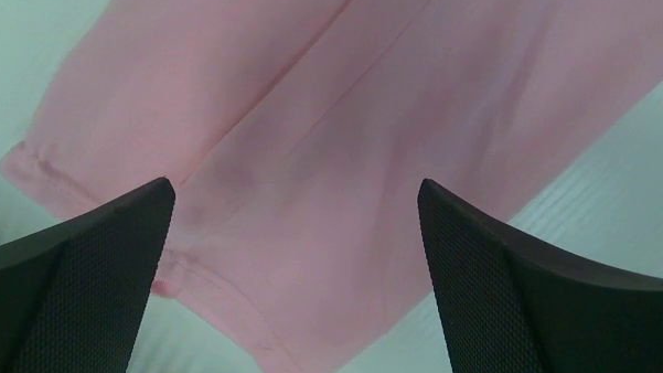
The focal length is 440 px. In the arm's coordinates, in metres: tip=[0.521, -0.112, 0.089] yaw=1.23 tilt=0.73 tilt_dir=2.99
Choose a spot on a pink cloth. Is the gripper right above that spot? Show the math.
Pink cloth: pixel (325, 39)
Spot straight below the gripper: (322, 149)
Gap right in the picture: about 0.002 m
Gap up in the picture: about 0.054 m
Picture right, in the arm's axes = (cos(yaw), sin(yaw)) = (cos(1.23), sin(1.23)) = (0.334, 0.942)
Picture up, in the arm's axes = (-sin(yaw), cos(yaw)) = (-0.942, 0.334)
Move = gap right * picture right + gap up * picture up = 0.002 * (0.334, 0.942) + 0.054 * (-0.942, 0.334) = (-0.050, 0.020) m
Goal = tip + move = (0.521, -0.112) + (-0.050, 0.020) = (0.471, -0.092) m
Distance to move = sqrt((-0.050)^2 + 0.020^2) = 0.054 m
Lined up (within 0.02 m)? 0.054 >= 0.02, so no
